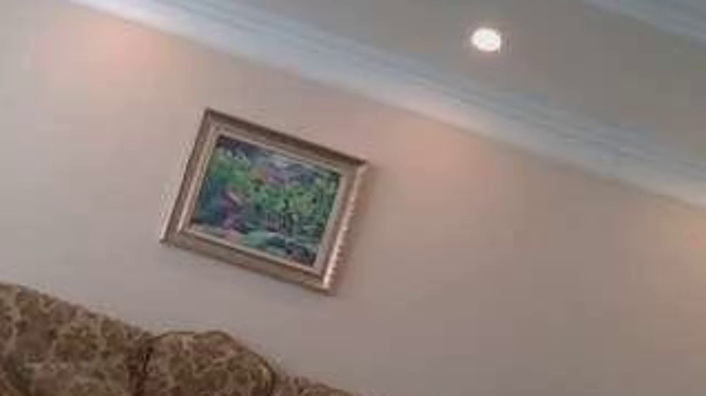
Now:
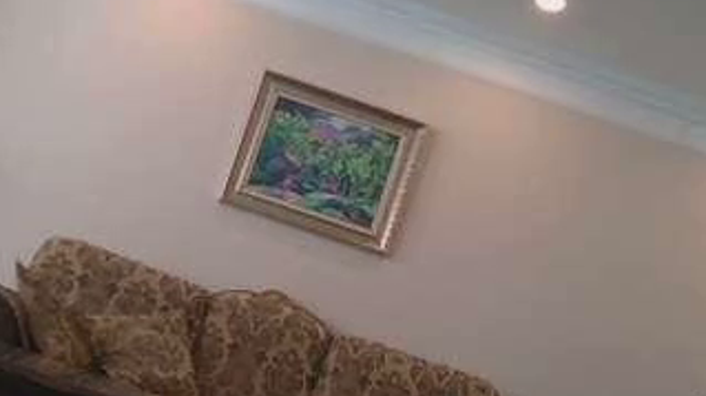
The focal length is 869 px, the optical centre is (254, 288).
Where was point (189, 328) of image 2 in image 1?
[131, 373]
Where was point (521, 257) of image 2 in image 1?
[463, 293]
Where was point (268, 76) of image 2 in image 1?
[209, 114]
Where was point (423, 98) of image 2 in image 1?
[364, 135]
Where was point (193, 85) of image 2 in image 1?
[133, 123]
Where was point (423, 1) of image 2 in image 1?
[362, 38]
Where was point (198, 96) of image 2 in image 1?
[138, 135]
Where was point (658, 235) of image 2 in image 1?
[596, 268]
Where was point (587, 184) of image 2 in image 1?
[526, 219]
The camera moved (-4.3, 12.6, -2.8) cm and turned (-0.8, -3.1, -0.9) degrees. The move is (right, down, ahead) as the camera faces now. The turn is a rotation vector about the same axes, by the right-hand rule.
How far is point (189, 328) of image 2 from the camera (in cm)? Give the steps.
Same point in image 1: (131, 373)
Lens distortion: small
With the camera's turn undone = (131, 373) rotated by (0.8, 3.1, 0.9) degrees = (178, 359)
Parallax in y = 359 - 328 = 31 px
Pixels from centre = 359 - 288 = 71 px
Depth = (focal length * move down - pixels from centre * move ahead) / parallax = (869 * 12.6 - 71 * (-2.8)) / 31 = (10949.4 - (-198.8)) / 31 = 11148.2 / 31 = 359.6 cm
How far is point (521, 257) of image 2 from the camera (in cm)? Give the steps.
Same point in image 1: (463, 293)
Lens distortion: small
With the camera's turn undone = (463, 293) rotated by (0.8, 3.1, 0.9) degrees = (513, 285)
Parallax in y = 285 - 257 = 28 px
Pixels from centre = 285 - 288 = -3 px
Depth = (focal length * move down - pixels from centre * move ahead) / parallax = (869 * 12.6 - (-3) * (-2.8)) / 28 = (10949.4 - 8.4) / 28 = 10941 / 28 = 390.8 cm
